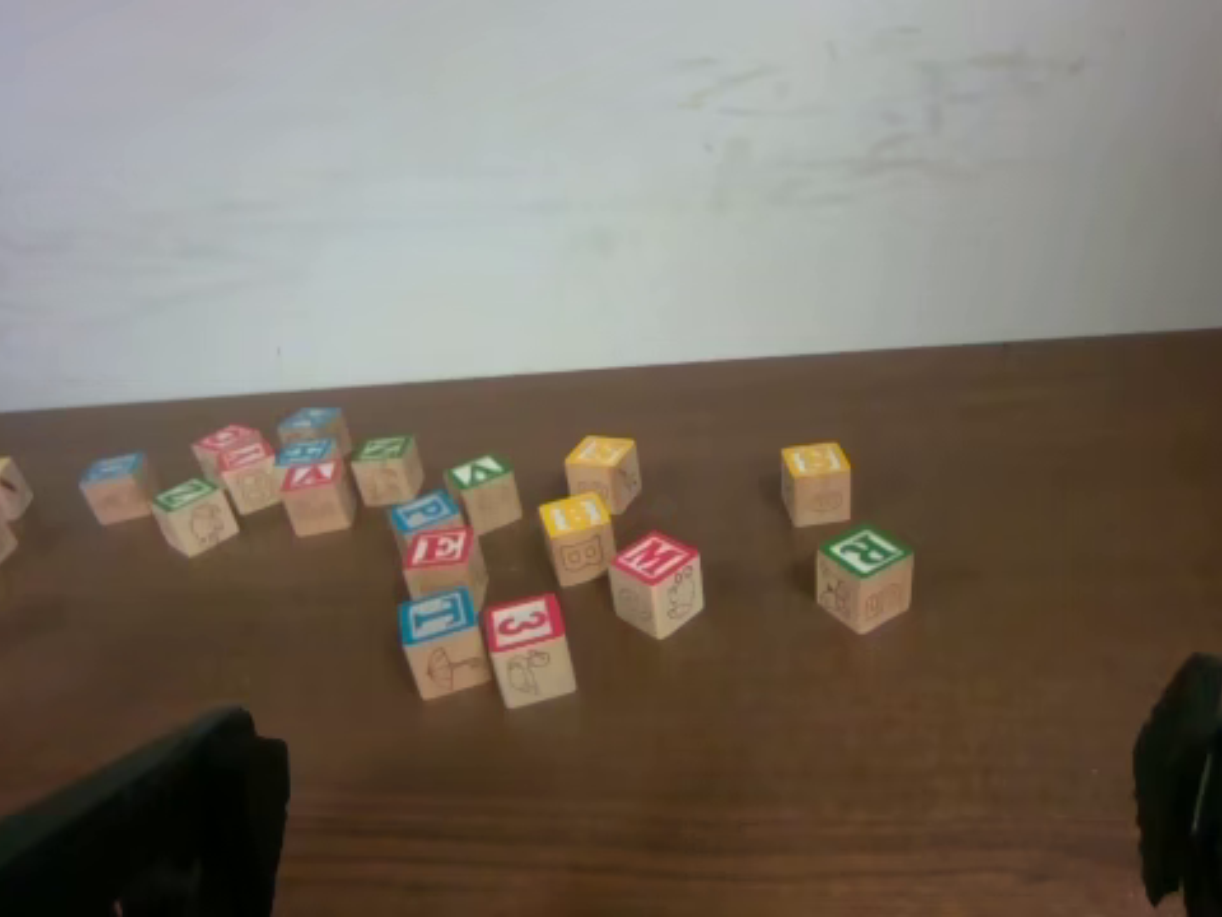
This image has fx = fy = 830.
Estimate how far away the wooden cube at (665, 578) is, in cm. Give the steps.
Physical size: about 4.6 cm
Opposite edges: (617, 612), (698, 555)
Size in pixels = sqrt((698 - 617)^2 + (612 - 555)^2) = 99 px
Distance from the camera = focal length * physical size / size in pixels = 830 * 4.6 / 99 = 38.6 cm
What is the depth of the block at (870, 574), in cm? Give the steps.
Physical size: about 4.7 cm
Opposite edges: (820, 603), (913, 550)
Size in pixels = sqrt((913 - 820)^2 + (603 - 550)^2) = 107 px
Distance from the camera = focal length * physical size / size in pixels = 830 * 4.7 / 107 = 36.5 cm
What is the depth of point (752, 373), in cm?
60.5
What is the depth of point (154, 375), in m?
0.66
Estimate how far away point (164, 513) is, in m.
0.45
